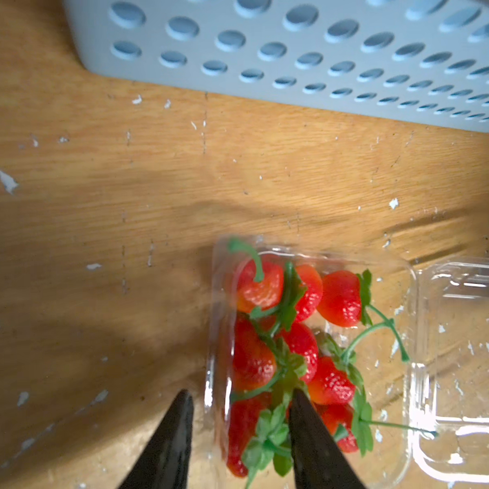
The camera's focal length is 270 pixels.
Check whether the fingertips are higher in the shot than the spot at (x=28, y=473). yes
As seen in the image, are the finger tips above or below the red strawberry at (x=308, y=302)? below
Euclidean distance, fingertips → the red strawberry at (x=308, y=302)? 5.1 cm
